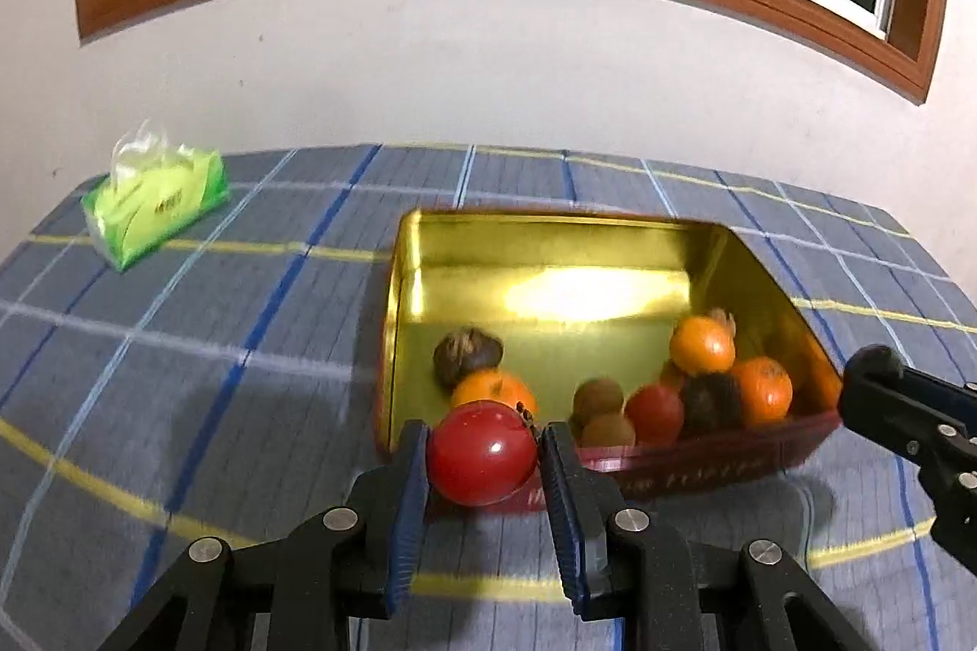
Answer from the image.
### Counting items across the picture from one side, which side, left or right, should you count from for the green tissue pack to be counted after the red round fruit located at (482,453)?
right

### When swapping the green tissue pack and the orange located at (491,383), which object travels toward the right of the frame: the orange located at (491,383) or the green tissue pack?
the green tissue pack

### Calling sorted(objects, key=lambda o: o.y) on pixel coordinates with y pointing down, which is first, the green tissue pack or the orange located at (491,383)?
the green tissue pack

